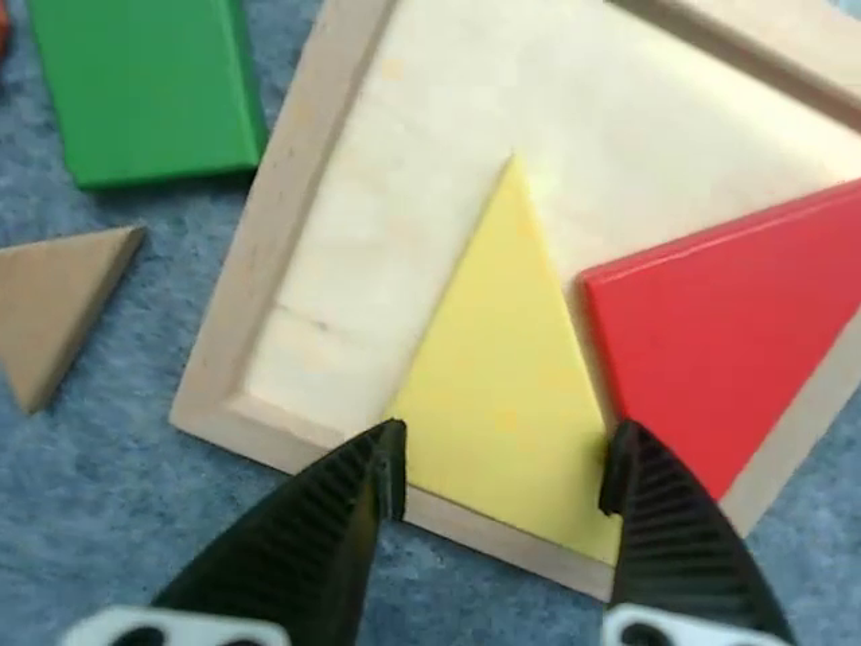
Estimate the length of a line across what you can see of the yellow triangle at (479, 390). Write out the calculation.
True size ≈ 3.9 cm
Opposite edges: (399, 417), (582, 357)
Size in the image = √((582 − 399)² + (417 − 357)²) = 193 px
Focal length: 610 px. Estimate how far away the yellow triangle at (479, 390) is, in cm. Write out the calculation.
Depth = focal length × true size ÷ size in the image = 610 × 3.9 ÷ 193 = 12.3 cm
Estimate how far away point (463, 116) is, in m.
0.110
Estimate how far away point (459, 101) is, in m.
0.109
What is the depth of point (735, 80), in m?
0.107
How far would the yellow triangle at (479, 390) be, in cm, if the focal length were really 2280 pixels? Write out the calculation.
Depth = focal length × true size ÷ size in the image = 2280 × 3.9 ÷ 193 = 46.1 cm
